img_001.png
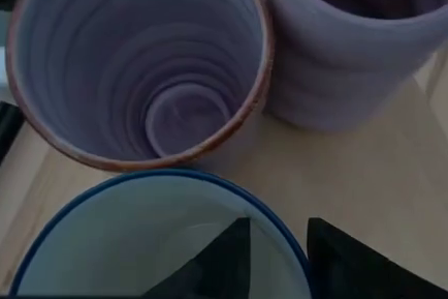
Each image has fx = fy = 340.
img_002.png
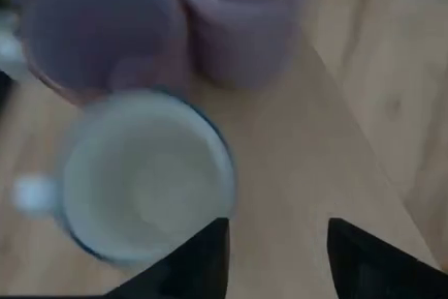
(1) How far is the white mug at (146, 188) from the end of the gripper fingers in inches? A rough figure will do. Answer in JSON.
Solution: {"value_in": 3}
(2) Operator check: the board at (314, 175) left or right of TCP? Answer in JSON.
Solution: {"value": "right"}
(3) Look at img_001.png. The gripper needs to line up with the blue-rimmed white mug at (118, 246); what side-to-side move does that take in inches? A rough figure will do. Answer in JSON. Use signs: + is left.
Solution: {"left_in": 2}
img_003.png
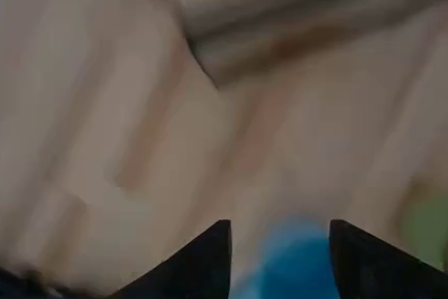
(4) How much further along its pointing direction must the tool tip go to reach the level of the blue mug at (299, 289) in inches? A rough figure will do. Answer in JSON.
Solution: {"value_in": 5}
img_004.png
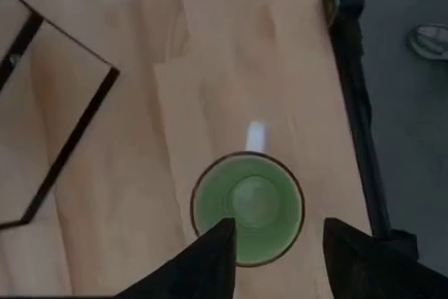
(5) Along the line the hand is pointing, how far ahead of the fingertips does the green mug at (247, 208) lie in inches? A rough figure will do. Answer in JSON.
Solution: {"value_in": 6}
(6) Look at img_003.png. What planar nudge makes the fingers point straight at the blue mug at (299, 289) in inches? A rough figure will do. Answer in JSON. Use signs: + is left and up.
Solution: {"left_in": -1, "up_in": -5}
